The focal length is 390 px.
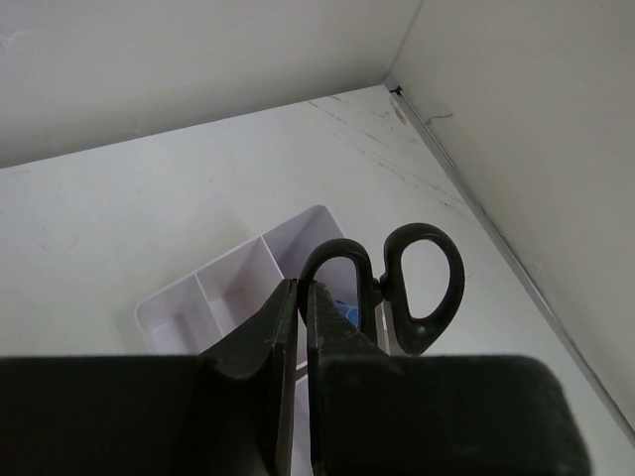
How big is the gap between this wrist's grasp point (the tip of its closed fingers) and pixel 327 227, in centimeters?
14.1

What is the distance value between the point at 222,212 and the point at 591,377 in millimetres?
476

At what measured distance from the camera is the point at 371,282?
0.496ft

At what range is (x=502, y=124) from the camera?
18.30 inches

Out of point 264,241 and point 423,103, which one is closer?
point 264,241

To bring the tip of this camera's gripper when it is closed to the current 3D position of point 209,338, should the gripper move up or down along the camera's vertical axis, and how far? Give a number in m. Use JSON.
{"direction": "down", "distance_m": 0.069}

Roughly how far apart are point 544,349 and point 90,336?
0.471 metres

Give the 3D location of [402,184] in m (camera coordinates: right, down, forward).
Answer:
(0.104, -0.074, 0.491)

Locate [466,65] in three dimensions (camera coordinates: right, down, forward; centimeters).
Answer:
(18.2, -22.1, 47.9)

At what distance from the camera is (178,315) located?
0.346 metres

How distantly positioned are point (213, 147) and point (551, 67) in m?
0.367

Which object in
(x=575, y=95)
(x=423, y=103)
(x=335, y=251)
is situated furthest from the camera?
(x=423, y=103)

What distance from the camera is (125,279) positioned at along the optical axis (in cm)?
35.2

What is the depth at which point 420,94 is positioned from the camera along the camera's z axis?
563 mm

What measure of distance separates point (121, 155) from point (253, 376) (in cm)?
41.6

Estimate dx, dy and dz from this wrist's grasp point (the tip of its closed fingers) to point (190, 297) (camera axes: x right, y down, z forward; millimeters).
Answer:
(-99, 28, 166)

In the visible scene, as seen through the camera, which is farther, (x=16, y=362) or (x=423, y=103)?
(x=423, y=103)

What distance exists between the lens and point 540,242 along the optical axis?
47.4cm

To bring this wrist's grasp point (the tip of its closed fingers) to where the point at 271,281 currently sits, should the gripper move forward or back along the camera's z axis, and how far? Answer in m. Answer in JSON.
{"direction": "forward", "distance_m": 0.144}

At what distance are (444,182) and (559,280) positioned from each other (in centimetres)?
18.3

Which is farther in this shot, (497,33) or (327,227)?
(497,33)

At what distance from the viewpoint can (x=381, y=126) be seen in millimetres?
524

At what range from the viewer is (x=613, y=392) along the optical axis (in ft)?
1.492

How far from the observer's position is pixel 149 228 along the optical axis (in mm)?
378

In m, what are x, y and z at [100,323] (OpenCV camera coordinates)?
(-0.189, 0.069, 0.331)

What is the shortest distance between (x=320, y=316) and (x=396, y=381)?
0.069 metres

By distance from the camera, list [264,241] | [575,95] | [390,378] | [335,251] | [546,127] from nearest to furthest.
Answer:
[390,378] → [335,251] → [264,241] → [575,95] → [546,127]
